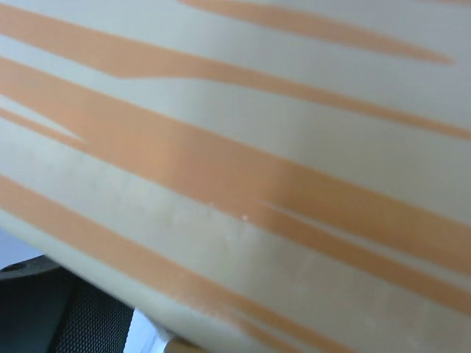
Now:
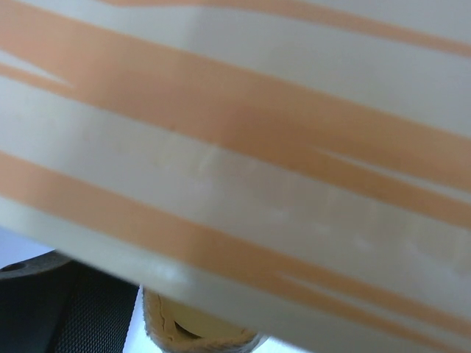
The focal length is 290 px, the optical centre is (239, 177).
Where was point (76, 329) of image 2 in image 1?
on the gripper
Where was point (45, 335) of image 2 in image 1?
on the gripper
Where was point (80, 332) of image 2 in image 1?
on the gripper
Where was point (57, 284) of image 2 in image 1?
on the gripper
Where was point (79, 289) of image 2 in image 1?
on the gripper
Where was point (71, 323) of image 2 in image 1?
on the gripper
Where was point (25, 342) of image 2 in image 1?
on the gripper
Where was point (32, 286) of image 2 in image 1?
on the gripper
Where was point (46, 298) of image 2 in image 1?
on the gripper
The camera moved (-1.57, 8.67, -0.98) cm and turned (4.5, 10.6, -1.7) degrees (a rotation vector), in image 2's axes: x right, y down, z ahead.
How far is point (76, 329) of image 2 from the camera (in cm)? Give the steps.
Same point in image 1: it moves with the camera, so can't triangulate
Depth by eye ~ 8.2 cm
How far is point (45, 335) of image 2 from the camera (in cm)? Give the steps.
Same point in image 1: it moves with the camera, so can't triangulate
Depth by eye ~ 7.2 cm
